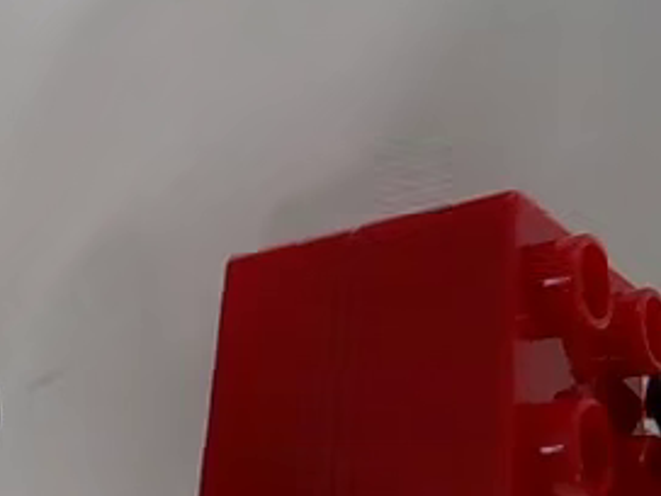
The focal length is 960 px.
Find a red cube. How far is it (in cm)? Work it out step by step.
Pixel: (428, 390)
Endpoints: (214, 371), (644, 378)
Size in pixels = √((644 − 214)² + (378 − 371)²) = 430 px
Real size ≈ 4.6 cm
Depth = focal length × real size ÷ size in pixels = 960 × 4.6 ÷ 430 = 10.3 cm
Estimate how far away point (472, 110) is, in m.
0.146
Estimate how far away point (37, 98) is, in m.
0.160
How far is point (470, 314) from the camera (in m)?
0.095
